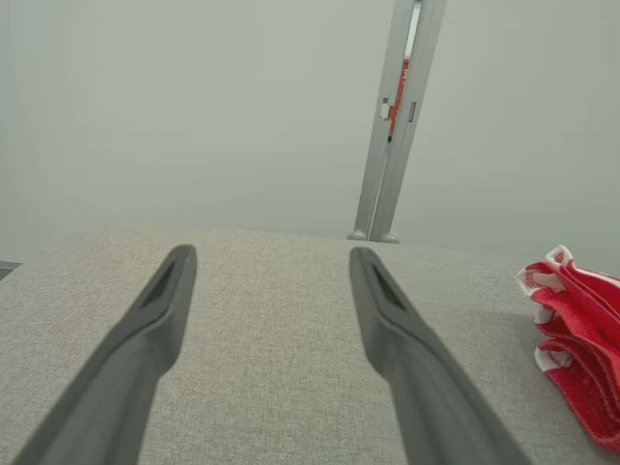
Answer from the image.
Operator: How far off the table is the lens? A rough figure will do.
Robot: It's 217 mm up.
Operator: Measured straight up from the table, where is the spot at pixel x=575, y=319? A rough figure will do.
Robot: It's 51 mm up.
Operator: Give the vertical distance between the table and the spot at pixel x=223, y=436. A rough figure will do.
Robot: It's 0 mm up.
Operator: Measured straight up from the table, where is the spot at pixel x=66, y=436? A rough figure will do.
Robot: It's 165 mm up.
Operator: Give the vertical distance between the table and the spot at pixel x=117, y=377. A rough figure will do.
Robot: Its height is 164 mm.
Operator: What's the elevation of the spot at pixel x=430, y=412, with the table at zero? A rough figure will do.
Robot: It's 160 mm up.
